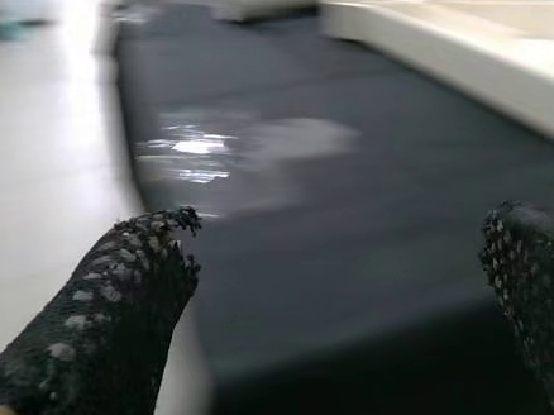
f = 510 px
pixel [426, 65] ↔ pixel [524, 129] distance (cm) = 12.0
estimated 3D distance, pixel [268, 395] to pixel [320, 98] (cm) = 24.8
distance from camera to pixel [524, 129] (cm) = 31.7
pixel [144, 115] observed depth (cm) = 37.0
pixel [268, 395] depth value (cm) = 18.2
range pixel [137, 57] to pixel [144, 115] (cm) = 15.2
